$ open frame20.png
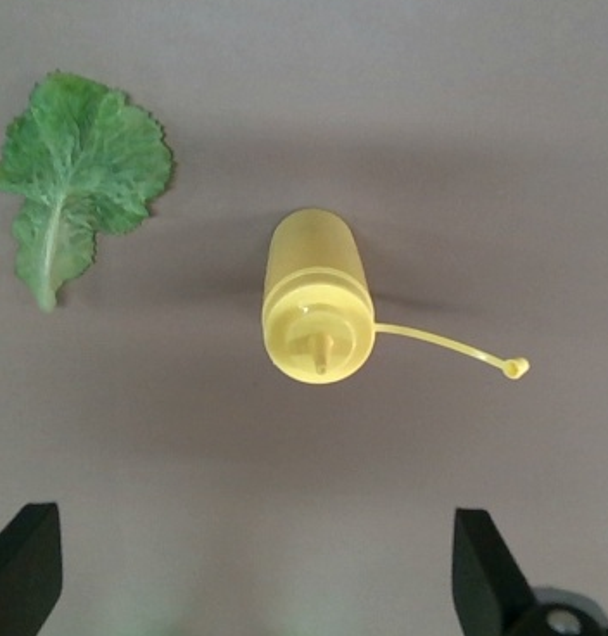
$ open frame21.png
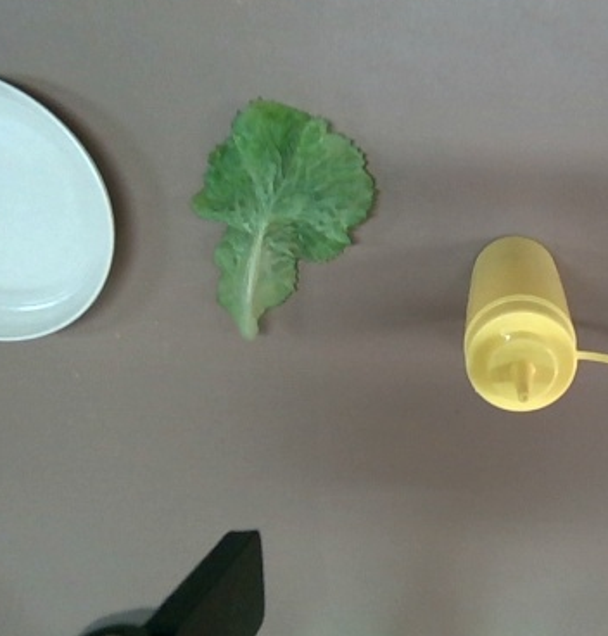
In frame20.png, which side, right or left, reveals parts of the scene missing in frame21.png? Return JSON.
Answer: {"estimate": "right"}
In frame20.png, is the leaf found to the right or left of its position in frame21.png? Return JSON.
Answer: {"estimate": "left"}
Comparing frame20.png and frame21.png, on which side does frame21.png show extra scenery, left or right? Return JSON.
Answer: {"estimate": "left"}
